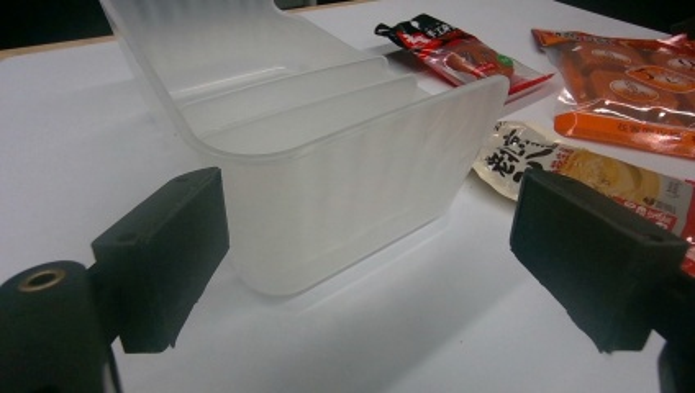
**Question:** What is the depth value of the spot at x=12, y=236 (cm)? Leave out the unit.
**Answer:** 18.4

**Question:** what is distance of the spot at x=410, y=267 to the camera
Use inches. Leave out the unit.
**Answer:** 7.2

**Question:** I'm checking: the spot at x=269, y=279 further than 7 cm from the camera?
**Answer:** yes

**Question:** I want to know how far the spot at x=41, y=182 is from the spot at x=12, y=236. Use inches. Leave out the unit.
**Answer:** 1.7

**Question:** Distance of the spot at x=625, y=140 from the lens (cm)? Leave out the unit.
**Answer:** 27.2

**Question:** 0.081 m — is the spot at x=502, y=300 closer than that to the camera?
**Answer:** no

